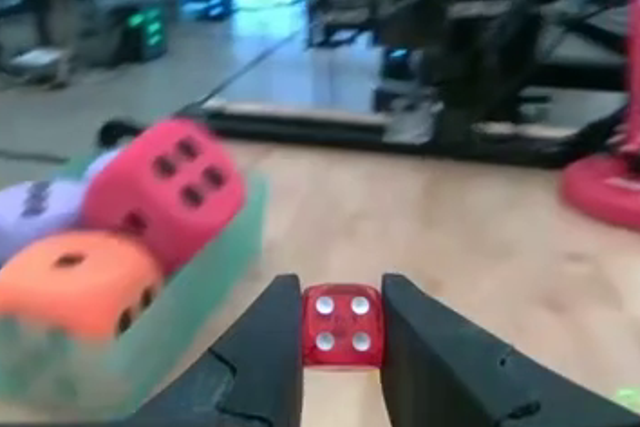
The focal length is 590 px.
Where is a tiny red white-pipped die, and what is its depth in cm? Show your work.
Location: (338, 322)
Edges: (343, 283), (343, 368)
Size in pixels = 368 - 283 = 85 px
Physical size: about 1.4 cm
Depth = focal length * physical size / size in pixels = 590 * 1.4 / 85 = 9.7 cm
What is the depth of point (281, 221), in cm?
56.6
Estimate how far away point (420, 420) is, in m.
0.081
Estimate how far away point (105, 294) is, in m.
0.321
